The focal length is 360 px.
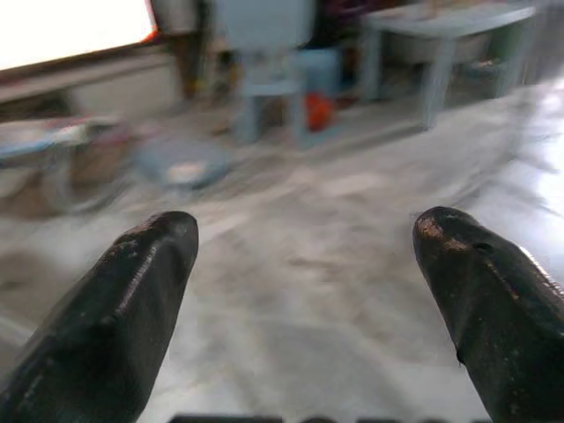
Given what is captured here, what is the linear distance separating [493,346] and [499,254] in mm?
18

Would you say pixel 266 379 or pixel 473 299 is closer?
pixel 473 299

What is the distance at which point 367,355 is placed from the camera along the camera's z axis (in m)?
0.88

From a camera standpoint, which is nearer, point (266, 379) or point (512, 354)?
point (512, 354)

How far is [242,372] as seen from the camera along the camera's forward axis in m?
0.86

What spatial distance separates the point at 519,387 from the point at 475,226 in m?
0.04

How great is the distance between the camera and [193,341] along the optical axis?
930mm

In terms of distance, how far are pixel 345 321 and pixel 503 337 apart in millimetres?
936

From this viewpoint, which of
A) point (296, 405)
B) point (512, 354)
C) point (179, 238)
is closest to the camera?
point (512, 354)

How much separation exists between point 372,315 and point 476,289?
0.95m

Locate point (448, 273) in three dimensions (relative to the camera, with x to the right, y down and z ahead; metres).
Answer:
(0.038, 0.014, 0.082)

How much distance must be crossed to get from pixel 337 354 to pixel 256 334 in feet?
0.70

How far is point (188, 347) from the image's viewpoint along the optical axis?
36.15 inches

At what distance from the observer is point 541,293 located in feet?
0.20

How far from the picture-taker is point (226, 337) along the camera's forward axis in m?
0.93

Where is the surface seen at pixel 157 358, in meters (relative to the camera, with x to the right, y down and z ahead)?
(-0.026, 0.030, 0.074)

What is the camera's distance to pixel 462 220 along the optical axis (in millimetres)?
90

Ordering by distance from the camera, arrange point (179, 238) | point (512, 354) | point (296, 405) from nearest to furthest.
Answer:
point (512, 354)
point (179, 238)
point (296, 405)

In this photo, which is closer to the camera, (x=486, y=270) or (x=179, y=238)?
(x=486, y=270)

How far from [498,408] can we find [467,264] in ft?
0.21

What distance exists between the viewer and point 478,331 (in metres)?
0.07

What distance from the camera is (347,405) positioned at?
80.6 cm

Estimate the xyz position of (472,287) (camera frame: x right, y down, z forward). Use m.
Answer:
(0.039, 0.015, 0.073)
